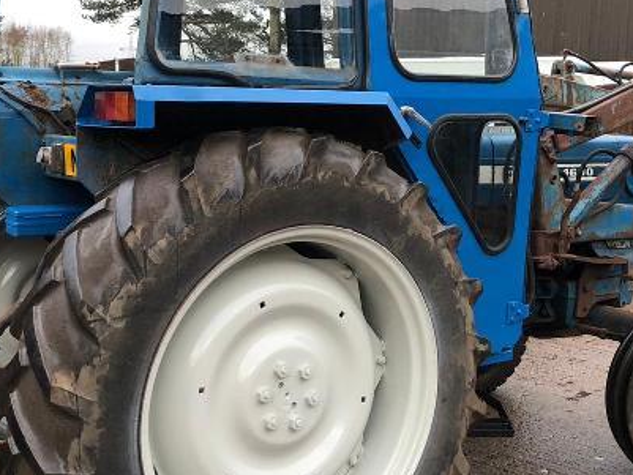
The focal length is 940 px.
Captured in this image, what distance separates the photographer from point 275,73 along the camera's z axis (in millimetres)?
2897

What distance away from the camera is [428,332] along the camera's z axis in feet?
9.18

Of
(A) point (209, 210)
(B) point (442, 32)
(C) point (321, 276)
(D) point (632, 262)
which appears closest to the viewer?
(A) point (209, 210)

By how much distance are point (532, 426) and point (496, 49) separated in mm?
2082

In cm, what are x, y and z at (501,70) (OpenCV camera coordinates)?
(68, -61, 341)

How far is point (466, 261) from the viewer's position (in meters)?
3.37

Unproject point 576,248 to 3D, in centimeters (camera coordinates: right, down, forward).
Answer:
(114, 5, 407)

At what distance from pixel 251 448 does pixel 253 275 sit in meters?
0.48

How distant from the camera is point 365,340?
282cm

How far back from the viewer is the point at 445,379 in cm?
282

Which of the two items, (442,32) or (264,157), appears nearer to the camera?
(264,157)

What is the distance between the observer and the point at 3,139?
3.29 metres

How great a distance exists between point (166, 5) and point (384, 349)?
122 cm

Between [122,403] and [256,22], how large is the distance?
1331mm

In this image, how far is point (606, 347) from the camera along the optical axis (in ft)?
20.5

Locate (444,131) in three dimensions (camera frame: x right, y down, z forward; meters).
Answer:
(0.45, -0.37, 3.26)

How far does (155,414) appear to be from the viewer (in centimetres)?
247

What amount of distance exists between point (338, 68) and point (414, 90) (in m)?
0.30

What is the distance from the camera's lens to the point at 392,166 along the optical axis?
3.15 m

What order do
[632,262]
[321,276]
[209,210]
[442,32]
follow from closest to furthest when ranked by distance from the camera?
[209,210], [321,276], [442,32], [632,262]

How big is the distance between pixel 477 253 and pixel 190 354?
130cm

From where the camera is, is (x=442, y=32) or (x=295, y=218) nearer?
(x=295, y=218)

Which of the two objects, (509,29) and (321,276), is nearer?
(321,276)
